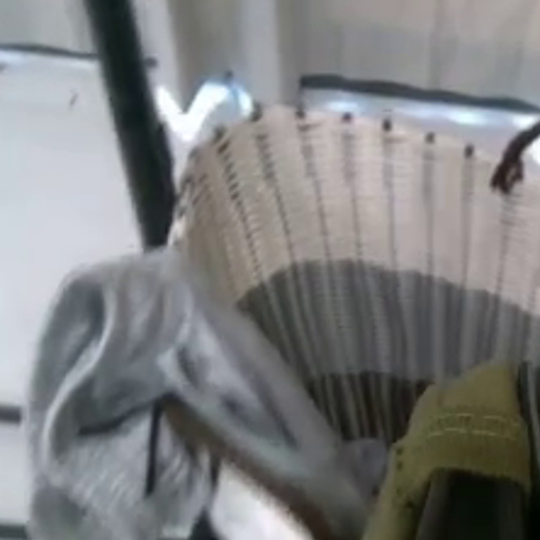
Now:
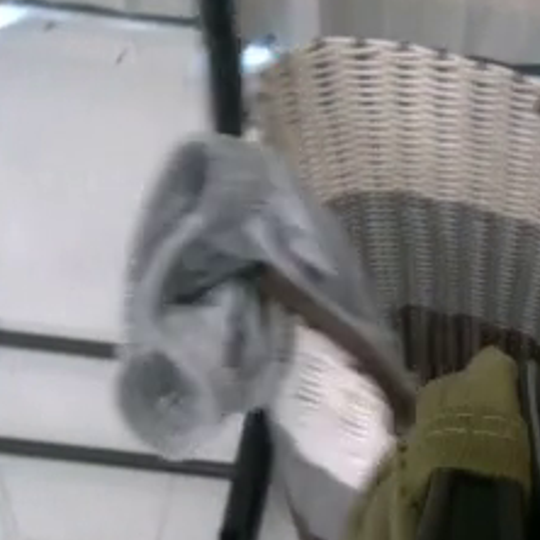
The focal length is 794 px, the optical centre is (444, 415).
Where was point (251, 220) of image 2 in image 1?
[160, 351]
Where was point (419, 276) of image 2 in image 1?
[376, 342]
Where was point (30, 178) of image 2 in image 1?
out of view
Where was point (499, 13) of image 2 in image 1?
[465, 47]
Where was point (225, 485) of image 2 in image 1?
out of view
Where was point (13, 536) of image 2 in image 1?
out of view
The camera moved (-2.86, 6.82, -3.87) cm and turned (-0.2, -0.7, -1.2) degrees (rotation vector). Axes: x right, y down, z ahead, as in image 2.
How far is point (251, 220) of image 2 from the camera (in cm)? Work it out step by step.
Same point in image 1: (160, 351)
Lens distortion: small
Corrected for the turn = (160, 351) rotated by (0.2, 0.7, 1.2) degrees = (172, 343)
Shift in y = 343 - 220 = 123 px
Pixels from centre = 343 - 415 = -72 px
Depth = (focal length * move down - pixels from centre * move ahead) / shift = (794 * 6.82 - (-72) * (-3.87)) / 123 = (5415.08 - 278.64) / 123 = 5136.44 / 123 = 41.8 cm
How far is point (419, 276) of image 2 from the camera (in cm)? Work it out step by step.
Same point in image 1: (376, 342)
Lens distortion: small
Corrected for the turn = (376, 342) rotated by (0.2, 0.7, 1.2) degrees = (387, 338)
Shift in y = 338 - 276 = 62 px
Pixels from centre = 338 - 415 = -77 px
Depth = (focal length * move down - pixels from centre * move ahead) / shift = (794 * 6.82 - (-77) * (-3.87)) / 62 = (5415.08 - 297.99) / 62 = 5117.09 / 62 = 82.5 cm
